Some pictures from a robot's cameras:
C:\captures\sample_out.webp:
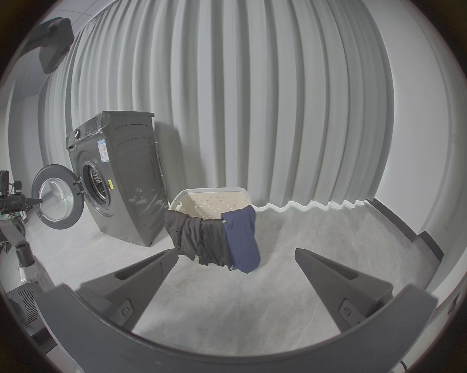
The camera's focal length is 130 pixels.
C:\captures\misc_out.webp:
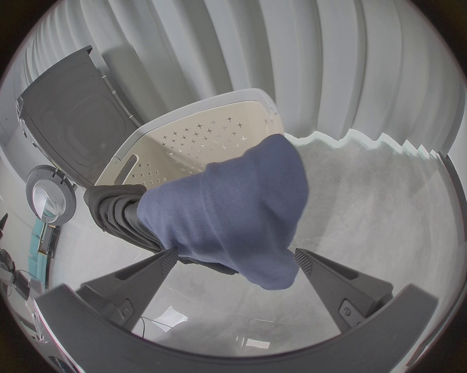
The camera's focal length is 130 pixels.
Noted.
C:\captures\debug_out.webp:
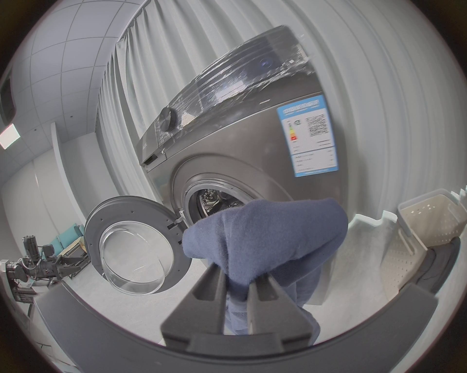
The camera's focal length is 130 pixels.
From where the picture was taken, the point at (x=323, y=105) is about 127 mm away.
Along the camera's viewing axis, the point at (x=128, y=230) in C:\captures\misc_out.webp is 168 mm out.
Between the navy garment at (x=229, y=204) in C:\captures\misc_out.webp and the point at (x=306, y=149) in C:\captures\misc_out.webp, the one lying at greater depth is the point at (x=306, y=149) in C:\captures\misc_out.webp.
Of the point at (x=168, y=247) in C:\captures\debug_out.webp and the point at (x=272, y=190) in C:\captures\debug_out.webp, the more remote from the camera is the point at (x=168, y=247) in C:\captures\debug_out.webp.
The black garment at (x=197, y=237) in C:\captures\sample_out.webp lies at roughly 509 mm from the camera.
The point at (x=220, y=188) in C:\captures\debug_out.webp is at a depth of 285 mm.
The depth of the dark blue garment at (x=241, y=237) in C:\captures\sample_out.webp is 500 mm.
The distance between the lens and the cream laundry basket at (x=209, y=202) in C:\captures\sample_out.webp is 754 mm.
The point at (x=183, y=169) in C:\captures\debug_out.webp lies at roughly 332 mm from the camera.
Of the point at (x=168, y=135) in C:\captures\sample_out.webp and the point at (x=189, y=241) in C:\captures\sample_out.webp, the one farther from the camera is the point at (x=168, y=135) in C:\captures\sample_out.webp.
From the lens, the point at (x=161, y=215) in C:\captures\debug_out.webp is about 402 mm away.
